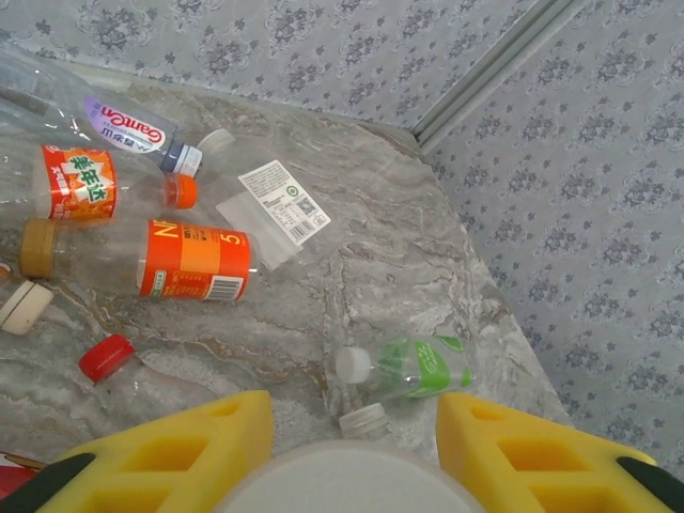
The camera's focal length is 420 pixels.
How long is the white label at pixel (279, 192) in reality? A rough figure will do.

0.08 meters.

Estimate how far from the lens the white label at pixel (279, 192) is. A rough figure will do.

0.41 meters.

